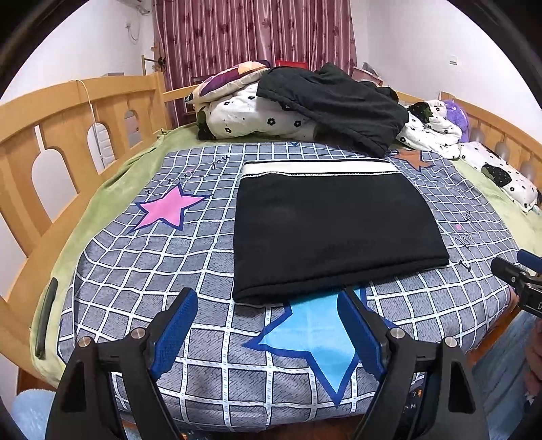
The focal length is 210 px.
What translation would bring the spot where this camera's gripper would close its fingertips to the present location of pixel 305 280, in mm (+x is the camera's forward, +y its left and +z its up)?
(81, -40, -12)

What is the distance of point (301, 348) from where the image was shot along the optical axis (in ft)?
0.589

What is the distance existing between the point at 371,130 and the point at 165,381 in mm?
734

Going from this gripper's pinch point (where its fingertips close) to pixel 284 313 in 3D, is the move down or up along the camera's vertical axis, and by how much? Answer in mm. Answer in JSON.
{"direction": "down", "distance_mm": 49}

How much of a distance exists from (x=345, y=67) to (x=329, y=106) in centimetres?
220.8

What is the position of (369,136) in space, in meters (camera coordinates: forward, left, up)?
(0.530, -0.311, 0.300)

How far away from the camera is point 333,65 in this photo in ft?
1.928

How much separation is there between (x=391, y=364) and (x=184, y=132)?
110.5 centimetres

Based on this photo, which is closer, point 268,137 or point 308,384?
point 308,384

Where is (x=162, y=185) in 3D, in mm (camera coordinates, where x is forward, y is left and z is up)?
(472, 266, 126)

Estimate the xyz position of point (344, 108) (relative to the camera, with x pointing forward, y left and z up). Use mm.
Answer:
(530, -238, 395)

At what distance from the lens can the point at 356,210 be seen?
0.289 metres

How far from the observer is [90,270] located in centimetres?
24.9

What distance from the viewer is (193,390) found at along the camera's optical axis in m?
0.146

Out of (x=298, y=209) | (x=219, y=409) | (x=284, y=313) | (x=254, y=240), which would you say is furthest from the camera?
(x=298, y=209)

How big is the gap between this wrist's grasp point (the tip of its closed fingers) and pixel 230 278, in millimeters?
131

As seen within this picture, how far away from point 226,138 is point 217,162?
0.820 feet

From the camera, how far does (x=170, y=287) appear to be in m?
0.236

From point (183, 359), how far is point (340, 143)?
698mm

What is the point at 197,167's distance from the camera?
54.1 cm

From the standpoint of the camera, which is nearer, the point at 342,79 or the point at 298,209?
the point at 298,209

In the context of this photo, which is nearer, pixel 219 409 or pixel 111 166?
pixel 219 409

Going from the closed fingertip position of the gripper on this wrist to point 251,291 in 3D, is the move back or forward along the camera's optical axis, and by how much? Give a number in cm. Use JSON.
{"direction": "forward", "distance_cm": 7.4}

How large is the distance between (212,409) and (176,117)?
2.381 metres

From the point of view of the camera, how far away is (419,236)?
0.248 metres

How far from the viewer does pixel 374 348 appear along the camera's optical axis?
64 millimetres

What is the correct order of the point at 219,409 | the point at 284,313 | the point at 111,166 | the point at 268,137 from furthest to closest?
the point at 268,137
the point at 111,166
the point at 284,313
the point at 219,409
